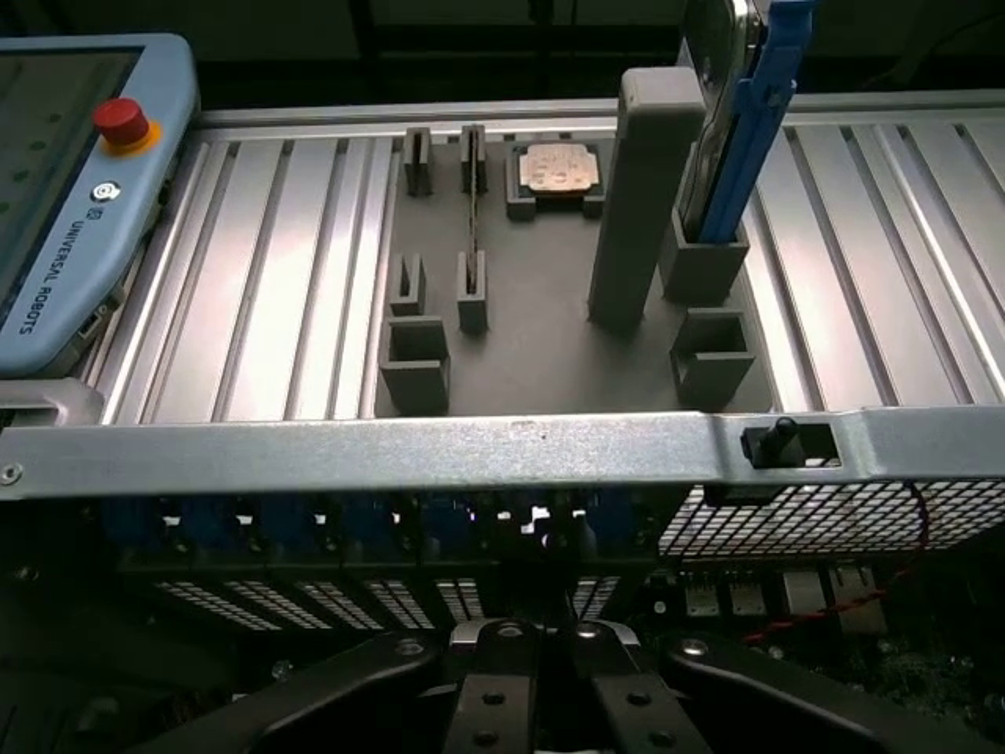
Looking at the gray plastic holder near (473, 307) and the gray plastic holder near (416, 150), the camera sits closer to the gray plastic holder near (473, 307).
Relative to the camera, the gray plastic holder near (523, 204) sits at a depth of 15.3 inches.
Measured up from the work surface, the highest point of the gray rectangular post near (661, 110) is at 5.8 inches.
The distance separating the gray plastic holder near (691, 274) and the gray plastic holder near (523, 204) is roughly 4.5 inches.
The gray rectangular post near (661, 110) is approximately 1.2 inches in width.
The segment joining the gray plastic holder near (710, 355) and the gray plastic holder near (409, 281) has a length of 6.7 inches.
